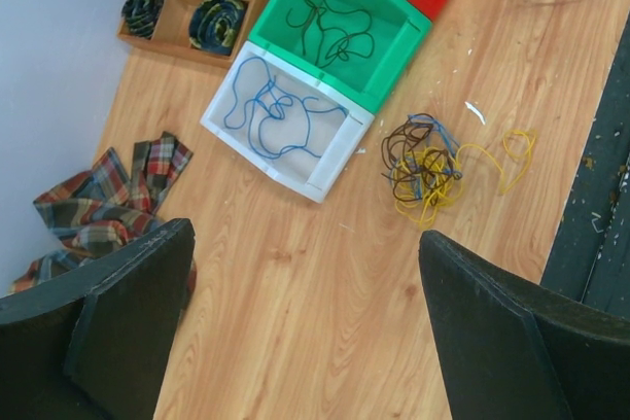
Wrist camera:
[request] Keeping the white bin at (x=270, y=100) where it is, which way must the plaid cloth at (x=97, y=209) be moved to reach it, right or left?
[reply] Right.
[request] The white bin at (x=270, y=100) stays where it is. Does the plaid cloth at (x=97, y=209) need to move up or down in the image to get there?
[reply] Up.
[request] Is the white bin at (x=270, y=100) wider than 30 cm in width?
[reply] No.
